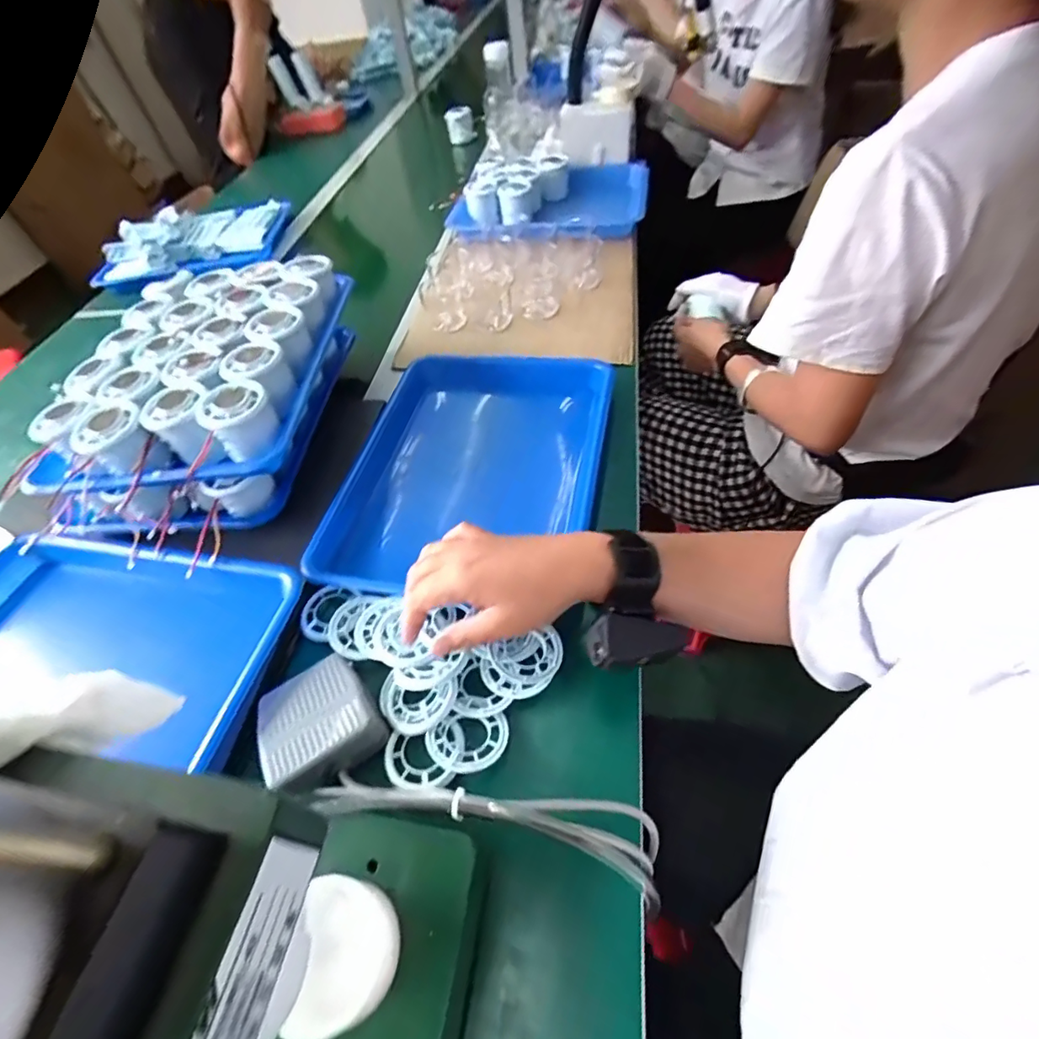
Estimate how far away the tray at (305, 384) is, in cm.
53.6
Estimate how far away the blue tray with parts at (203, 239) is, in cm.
95.9
